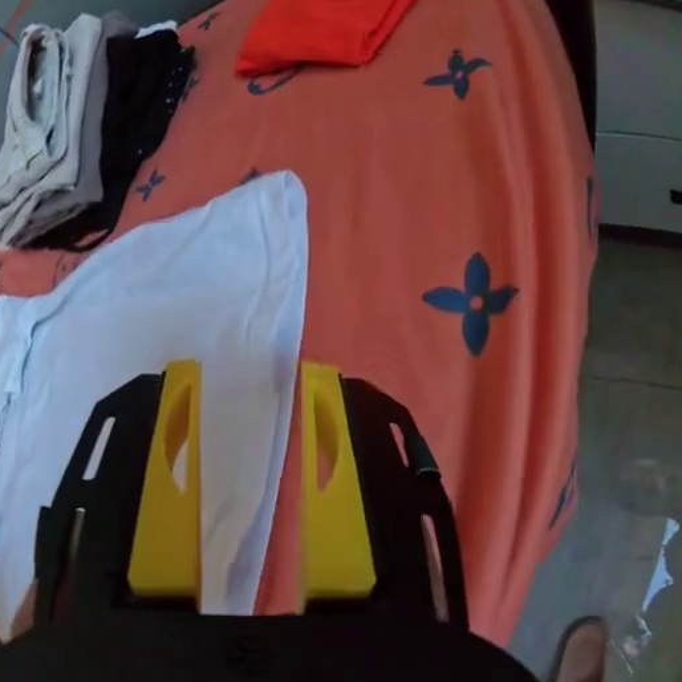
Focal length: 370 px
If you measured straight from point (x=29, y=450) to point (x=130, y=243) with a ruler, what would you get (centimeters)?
I'd say 32.3 cm.
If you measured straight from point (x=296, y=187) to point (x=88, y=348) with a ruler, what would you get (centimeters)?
I'd say 28.9 cm.
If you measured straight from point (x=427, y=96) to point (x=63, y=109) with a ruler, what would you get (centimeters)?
I'd say 42.1 cm.
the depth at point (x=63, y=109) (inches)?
It's 12.8 in away.
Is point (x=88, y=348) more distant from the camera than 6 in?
Yes.
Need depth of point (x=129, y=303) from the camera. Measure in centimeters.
Looks like 32.8 cm.
